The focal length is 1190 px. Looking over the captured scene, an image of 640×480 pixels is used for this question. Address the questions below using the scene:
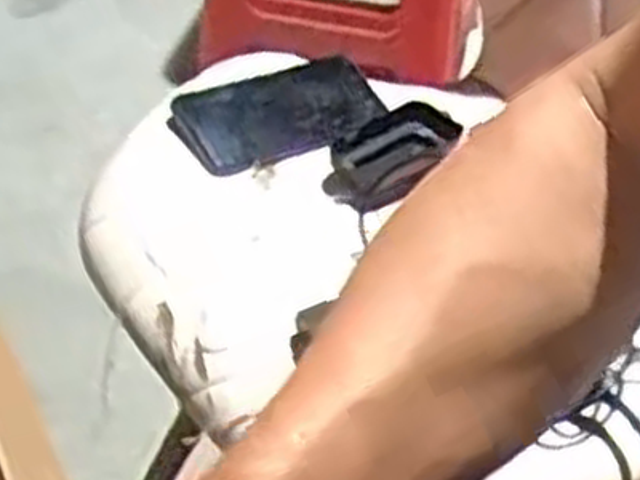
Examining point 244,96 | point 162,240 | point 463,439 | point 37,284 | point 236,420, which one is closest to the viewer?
point 463,439

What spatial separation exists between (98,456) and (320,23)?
68.4cm

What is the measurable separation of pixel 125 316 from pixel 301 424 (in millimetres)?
440

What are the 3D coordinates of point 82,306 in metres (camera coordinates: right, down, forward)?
(-0.267, 0.075, 1.346)

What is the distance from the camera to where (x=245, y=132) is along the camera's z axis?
884 millimetres

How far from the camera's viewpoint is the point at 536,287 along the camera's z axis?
371mm

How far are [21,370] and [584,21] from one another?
73.6 cm

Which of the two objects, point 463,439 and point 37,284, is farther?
point 37,284

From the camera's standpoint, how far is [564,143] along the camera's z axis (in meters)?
0.387

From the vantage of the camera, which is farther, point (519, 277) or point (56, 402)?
point (56, 402)

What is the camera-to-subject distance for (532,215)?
0.377 metres

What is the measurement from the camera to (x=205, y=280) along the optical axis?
786mm

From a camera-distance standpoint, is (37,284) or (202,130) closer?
(202,130)

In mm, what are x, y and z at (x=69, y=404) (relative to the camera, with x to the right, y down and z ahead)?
(-281, 184, 1342)

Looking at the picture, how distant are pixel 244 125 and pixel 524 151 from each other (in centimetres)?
51.6

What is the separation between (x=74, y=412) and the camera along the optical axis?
4.415ft

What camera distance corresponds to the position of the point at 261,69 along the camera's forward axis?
3.011ft

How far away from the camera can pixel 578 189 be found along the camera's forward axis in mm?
380

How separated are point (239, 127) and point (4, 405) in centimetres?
57.1

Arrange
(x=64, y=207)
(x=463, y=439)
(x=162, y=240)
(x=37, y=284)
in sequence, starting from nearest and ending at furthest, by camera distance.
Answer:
(x=463, y=439)
(x=162, y=240)
(x=37, y=284)
(x=64, y=207)

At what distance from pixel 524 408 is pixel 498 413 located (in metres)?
0.012

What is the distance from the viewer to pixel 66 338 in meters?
1.339

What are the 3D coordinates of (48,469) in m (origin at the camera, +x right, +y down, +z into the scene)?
(-0.298, 0.253, 1.317)
